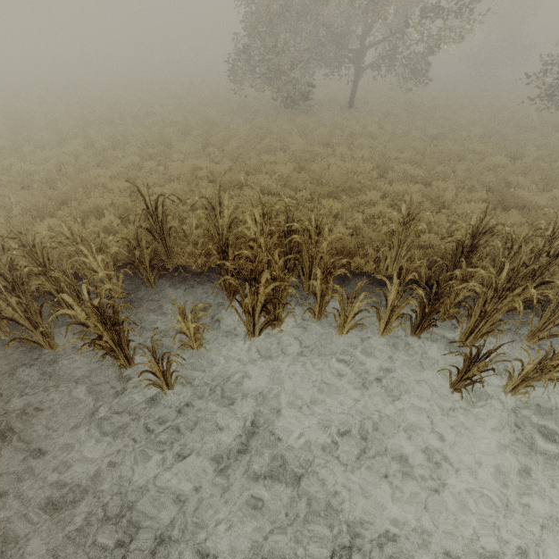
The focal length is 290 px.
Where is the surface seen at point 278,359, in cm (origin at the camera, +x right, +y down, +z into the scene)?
(-3, 134, 479)

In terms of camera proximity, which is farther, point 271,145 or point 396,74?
point 396,74

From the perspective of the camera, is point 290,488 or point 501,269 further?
point 501,269

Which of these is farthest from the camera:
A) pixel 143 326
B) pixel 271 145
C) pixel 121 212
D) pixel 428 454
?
pixel 271 145

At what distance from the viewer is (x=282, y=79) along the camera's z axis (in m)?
17.2

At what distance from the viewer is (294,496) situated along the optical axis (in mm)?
3410

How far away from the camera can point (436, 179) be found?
361 inches

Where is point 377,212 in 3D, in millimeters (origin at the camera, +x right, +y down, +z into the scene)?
(2565, -1747, 7523)

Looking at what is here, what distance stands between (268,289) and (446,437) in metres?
3.17

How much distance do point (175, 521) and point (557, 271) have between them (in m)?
6.46

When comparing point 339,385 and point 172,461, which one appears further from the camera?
point 339,385

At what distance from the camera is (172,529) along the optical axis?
3128 millimetres

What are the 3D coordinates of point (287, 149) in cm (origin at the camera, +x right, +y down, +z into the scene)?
(32, -566, 1243)

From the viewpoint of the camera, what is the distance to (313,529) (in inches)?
126

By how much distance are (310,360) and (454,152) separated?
458 inches

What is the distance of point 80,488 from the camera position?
337 centimetres

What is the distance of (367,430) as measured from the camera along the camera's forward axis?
398cm

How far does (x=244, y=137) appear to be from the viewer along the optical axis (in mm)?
13925

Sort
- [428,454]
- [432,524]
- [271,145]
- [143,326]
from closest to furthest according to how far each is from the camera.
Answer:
[432,524] < [428,454] < [143,326] < [271,145]

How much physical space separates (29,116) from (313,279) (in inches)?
835

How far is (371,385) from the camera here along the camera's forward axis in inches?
176
